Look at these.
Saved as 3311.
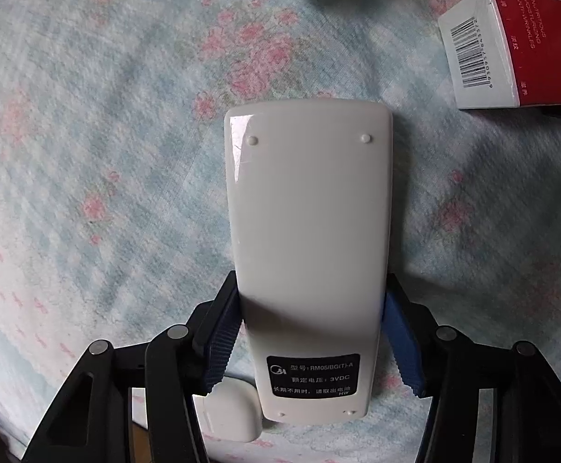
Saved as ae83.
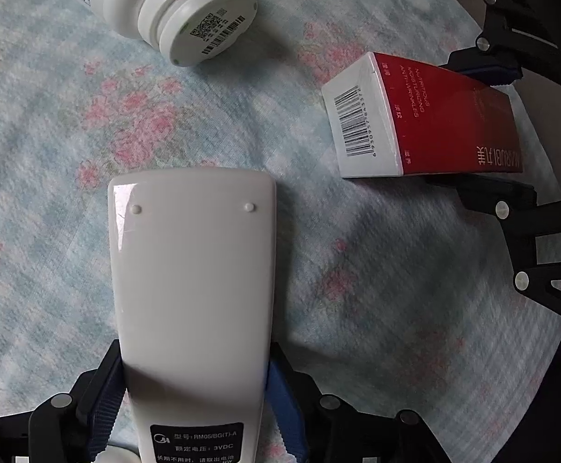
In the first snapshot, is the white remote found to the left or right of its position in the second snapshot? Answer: Right
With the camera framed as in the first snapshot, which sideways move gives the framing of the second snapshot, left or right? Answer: Right
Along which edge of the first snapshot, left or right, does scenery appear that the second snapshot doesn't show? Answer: Left
